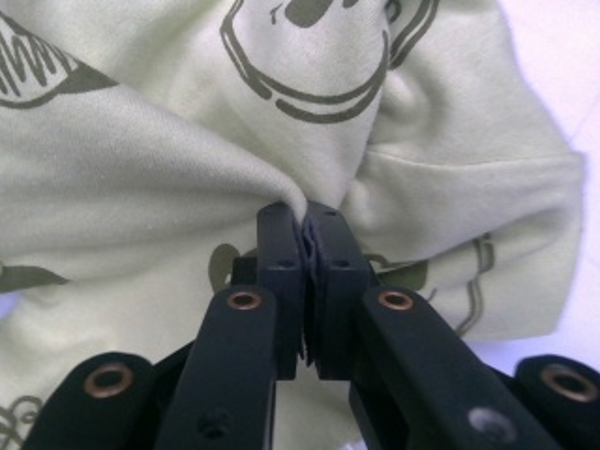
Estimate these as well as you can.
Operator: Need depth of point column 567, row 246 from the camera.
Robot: 12.0 centimeters
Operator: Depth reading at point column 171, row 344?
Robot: 12.2 centimeters
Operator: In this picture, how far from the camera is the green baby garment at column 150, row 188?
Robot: 10.3 centimeters
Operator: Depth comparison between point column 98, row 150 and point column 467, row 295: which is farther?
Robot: Point column 467, row 295
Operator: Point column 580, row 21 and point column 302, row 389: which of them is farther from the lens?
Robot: Point column 580, row 21
